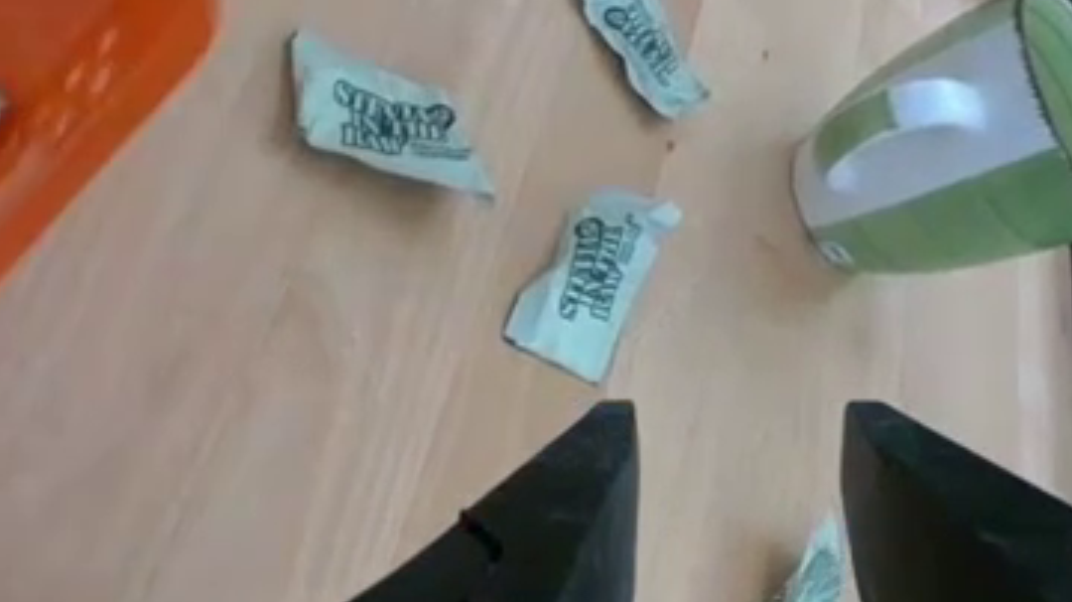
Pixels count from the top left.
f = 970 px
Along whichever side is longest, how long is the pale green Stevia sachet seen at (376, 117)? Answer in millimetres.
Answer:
47 mm
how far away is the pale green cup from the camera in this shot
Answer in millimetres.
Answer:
305 mm
